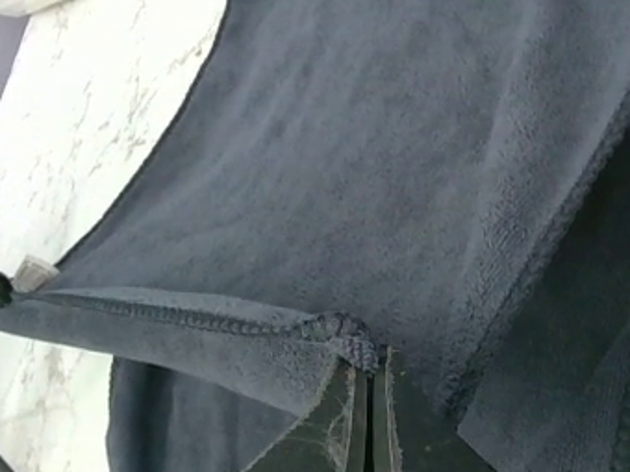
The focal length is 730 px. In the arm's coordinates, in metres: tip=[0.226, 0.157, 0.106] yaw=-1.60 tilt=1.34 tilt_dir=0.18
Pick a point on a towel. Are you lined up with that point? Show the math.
Towel: at (436, 147)
Where the gripper would land, going straight down: (580, 421)
Offset right in the image ~ -0.041 m
Offset up in the image ~ 0.106 m
Image right, in the arm's axes = (cos(yaw), sin(yaw)) = (cos(-1.60), sin(-1.60)) = (-0.029, -1.000)
Image up, in the arm's axes = (-sin(yaw), cos(yaw)) = (1.000, -0.029)
Move = offset right * image right + offset up * image up = -0.041 * (-0.029, -1.000) + 0.106 * (1.000, -0.029) = (0.107, 0.038) m
Target = tip + move = (0.226, 0.157) + (0.107, 0.038) = (0.333, 0.195) m
Length of the move = sqrt(0.107**2 + 0.038**2) = 0.114 m
Lined up (within 0.02 m)? 0.114 >= 0.02, so no
